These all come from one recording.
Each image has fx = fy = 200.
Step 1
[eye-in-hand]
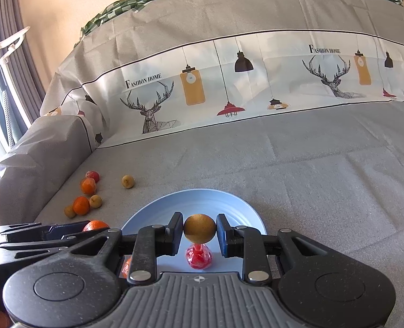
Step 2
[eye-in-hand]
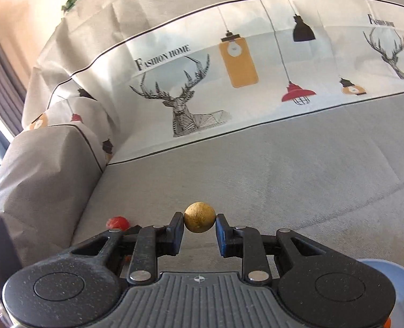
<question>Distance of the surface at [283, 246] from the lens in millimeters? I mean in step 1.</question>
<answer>Approximately 75 millimetres</answer>
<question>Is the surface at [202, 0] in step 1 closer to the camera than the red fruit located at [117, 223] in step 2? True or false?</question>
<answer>False</answer>
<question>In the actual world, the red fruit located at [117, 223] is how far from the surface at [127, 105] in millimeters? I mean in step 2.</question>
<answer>Approximately 299 millimetres</answer>
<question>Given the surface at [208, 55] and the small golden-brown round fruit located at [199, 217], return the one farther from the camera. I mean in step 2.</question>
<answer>The surface at [208, 55]</answer>
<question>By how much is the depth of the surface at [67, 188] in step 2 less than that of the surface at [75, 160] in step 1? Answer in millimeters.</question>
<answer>208 millimetres</answer>
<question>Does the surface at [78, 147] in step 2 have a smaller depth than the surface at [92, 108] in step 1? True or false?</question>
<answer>True</answer>
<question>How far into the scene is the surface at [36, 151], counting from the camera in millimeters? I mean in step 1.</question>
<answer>Approximately 360 millimetres</answer>
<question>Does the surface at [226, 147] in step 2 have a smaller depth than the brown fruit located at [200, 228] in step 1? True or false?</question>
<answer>False</answer>
